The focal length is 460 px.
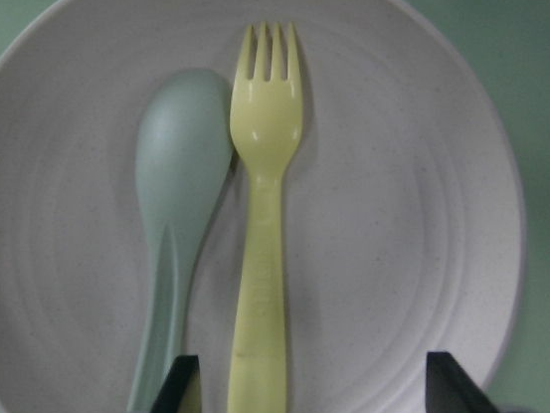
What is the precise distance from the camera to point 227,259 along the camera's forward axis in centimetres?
18.0

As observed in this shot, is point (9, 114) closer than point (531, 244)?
Yes

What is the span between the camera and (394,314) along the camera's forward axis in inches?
7.09

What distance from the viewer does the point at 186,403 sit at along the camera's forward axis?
5.09 inches

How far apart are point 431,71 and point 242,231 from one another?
9.0 centimetres

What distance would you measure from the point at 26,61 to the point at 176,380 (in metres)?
0.115

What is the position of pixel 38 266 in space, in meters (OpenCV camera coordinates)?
(-0.089, 0.022, 0.174)

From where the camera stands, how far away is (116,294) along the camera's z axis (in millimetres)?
179

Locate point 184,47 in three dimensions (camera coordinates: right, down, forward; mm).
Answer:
(-34, -60, 174)

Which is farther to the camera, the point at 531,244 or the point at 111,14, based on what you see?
the point at 531,244

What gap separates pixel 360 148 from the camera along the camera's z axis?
0.585ft

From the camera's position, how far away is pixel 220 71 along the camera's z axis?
176mm

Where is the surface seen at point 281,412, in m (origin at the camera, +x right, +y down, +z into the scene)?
(0.003, 0.079, 0.176)

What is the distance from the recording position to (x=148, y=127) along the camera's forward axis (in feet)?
0.542

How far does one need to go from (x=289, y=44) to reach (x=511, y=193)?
3.69 inches

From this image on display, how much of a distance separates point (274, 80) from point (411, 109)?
2.07 inches

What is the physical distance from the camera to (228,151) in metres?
0.170

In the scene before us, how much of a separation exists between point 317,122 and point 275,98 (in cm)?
2.2

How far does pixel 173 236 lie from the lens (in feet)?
0.554

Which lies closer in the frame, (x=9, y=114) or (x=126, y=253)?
(x=9, y=114)

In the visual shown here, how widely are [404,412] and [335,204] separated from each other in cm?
8.0
